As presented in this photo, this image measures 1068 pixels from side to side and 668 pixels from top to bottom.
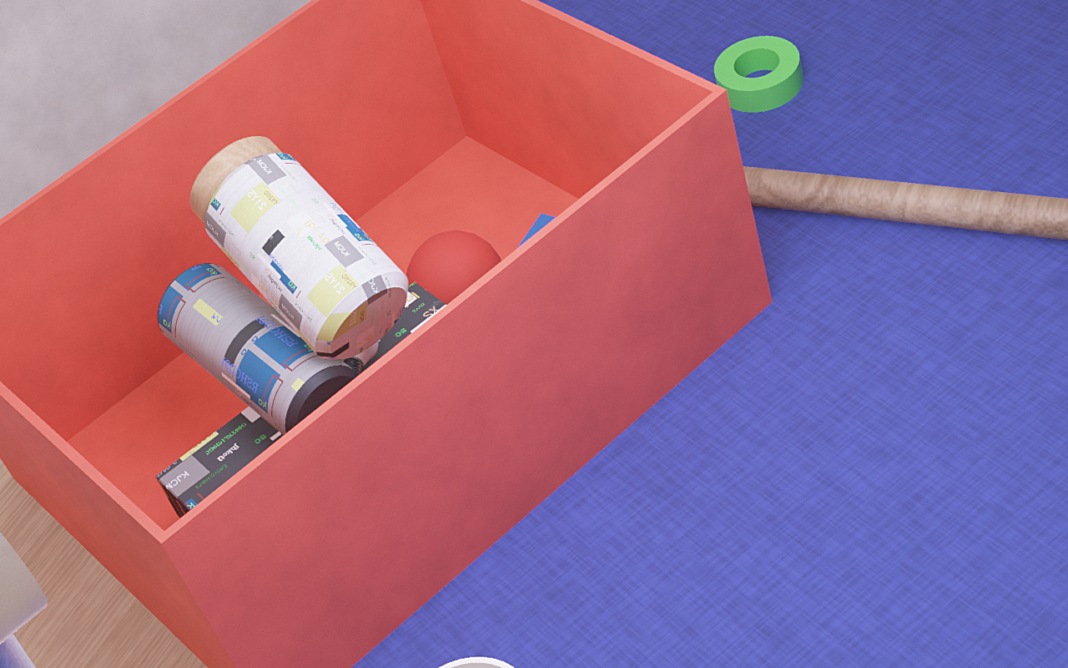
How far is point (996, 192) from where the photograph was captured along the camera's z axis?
46.72 inches

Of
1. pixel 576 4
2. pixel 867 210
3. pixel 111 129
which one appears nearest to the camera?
pixel 867 210

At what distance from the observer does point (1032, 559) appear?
3.358ft

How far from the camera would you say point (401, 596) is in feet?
3.556

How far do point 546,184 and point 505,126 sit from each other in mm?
48

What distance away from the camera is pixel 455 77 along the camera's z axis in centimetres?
133.7

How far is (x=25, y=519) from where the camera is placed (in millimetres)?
1225

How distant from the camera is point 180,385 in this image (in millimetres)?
1273

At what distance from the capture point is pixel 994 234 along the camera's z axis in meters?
1.196

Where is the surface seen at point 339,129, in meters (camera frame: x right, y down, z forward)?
(-0.131, -0.138, 1.302)

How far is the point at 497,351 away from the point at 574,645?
0.165 m

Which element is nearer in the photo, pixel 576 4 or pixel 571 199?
pixel 571 199

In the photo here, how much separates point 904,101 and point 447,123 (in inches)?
12.46

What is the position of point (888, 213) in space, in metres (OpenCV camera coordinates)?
(0.221, -0.075, 1.211)

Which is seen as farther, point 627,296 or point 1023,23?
point 1023,23

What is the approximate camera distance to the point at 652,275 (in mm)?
1110

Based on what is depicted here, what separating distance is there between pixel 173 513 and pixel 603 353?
0.956 ft

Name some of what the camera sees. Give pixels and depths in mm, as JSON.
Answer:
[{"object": "jar", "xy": [299, 248], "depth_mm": 1050}]
